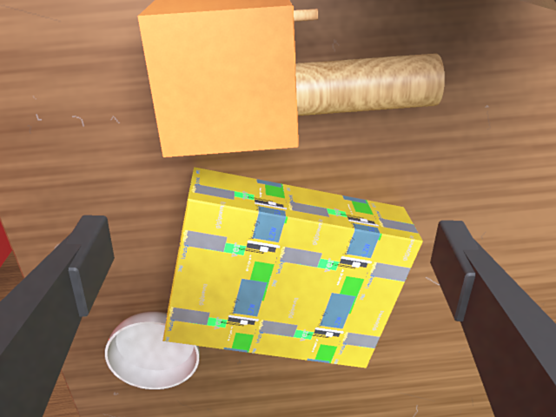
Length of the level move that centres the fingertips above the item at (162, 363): 19.3 cm
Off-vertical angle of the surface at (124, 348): 90 deg
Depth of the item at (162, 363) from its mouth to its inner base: 1.3 cm
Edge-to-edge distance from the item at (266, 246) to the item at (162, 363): 0.8 cm
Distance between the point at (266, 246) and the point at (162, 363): 14.8 cm
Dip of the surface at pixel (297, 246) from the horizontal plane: 0 deg
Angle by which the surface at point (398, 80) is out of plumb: 69 deg
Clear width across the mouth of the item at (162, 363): 5.9 cm
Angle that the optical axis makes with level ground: 60 deg
